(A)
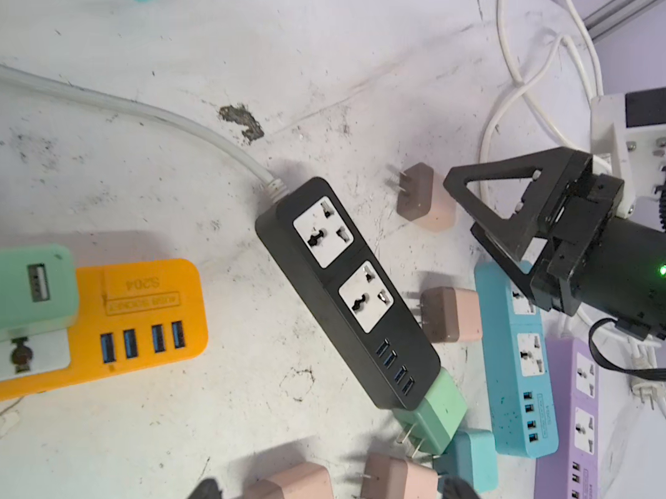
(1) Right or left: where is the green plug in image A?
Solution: Right.
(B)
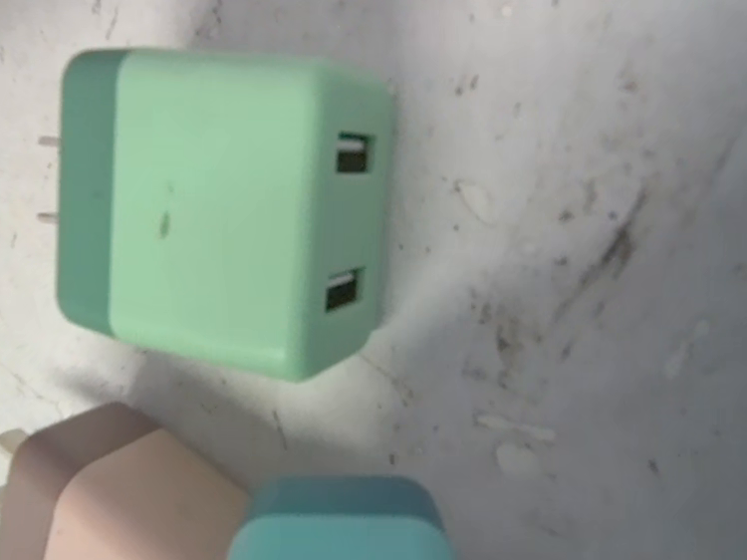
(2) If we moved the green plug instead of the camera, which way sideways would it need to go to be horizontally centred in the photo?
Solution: Right.
